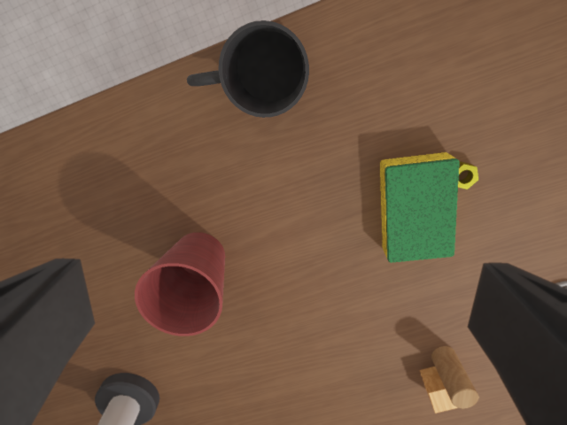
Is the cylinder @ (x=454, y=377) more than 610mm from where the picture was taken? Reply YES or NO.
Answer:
NO
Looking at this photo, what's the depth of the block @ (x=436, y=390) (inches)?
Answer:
20in
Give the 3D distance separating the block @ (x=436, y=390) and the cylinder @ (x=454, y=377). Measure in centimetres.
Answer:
4cm
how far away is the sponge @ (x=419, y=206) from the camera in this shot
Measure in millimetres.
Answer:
402mm
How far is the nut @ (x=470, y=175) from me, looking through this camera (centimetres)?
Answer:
41cm
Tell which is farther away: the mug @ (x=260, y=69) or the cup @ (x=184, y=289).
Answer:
The cup
